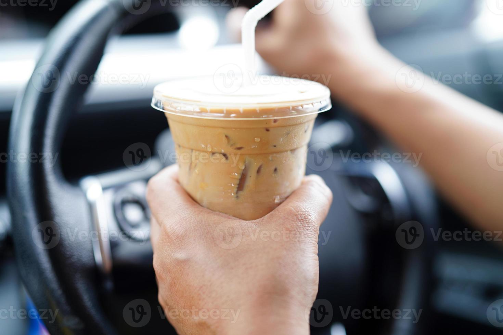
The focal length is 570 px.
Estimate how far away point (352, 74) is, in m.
0.51
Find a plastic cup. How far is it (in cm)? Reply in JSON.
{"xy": [241, 139], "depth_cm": 33.6}
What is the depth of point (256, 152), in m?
0.34
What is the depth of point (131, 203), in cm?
42.4
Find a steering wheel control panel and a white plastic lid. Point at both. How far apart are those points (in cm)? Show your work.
Steering wheel control panel: at (120, 217), depth: about 40.4 cm
White plastic lid: at (241, 98), depth: about 32.6 cm
Difference in the image plane: about 11.4 cm
Depth difference = 40.4 - 32.6 = 7.8 cm
Total distance = sqrt(difference in the image plane^2 + depth difference^2) = sqrt(11.4^2 + 7.8^2) = 13.8 cm
